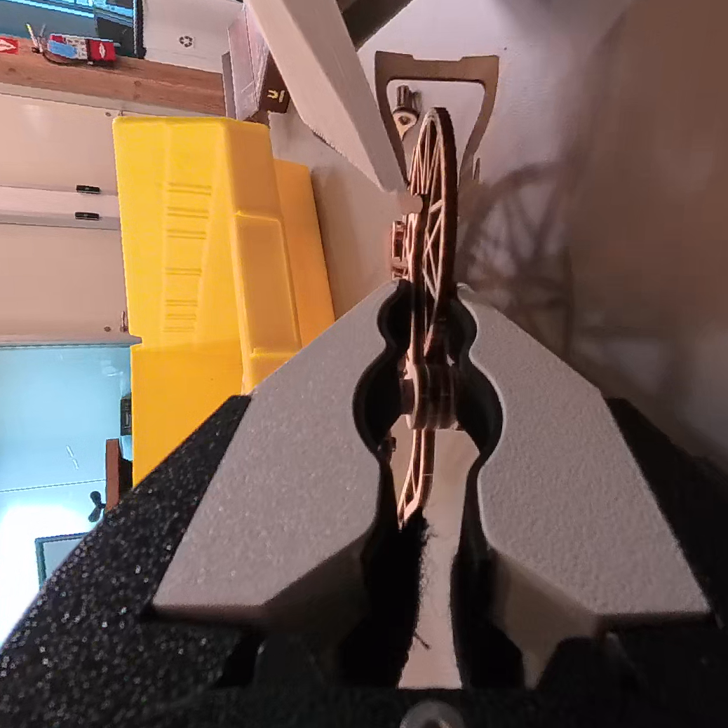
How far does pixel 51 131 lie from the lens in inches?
181.13

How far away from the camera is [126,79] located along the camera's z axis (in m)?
3.30

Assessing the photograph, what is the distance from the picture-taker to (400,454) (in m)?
0.23

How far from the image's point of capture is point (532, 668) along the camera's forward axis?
2.98 inches

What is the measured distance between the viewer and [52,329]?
4.06 m

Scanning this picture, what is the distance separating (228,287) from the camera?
455 millimetres

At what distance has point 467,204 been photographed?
173 millimetres

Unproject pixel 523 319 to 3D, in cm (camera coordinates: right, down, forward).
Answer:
(4.4, -1.3, 14.8)

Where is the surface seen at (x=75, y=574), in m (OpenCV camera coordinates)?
(-0.033, 0.025, 0.072)

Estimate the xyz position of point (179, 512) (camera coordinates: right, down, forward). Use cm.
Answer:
(-2.3, 1.9, 7.9)

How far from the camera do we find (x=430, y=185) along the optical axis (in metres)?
0.14

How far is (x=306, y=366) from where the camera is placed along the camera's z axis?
105mm
